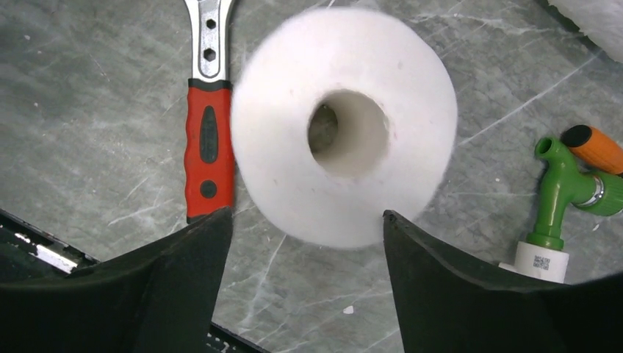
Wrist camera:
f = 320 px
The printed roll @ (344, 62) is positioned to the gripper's right.
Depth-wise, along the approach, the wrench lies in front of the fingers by 80 mm.
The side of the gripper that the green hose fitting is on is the right.
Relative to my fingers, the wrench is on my left.
